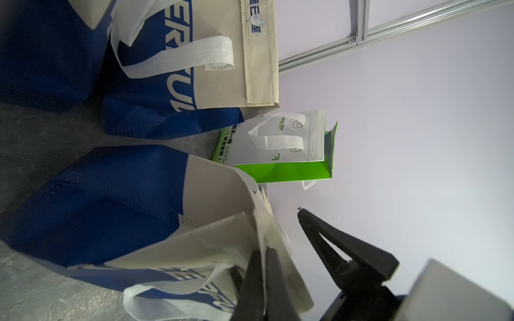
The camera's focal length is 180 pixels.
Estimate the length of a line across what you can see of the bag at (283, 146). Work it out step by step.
Physical size ≈ 27.4 cm
Edges: (218, 140), (333, 151)
Apparent size = √((333 − 218)² + (151 − 140)²) = 116 px
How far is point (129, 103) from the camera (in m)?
0.220
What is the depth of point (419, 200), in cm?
57.7
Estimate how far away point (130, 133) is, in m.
0.285
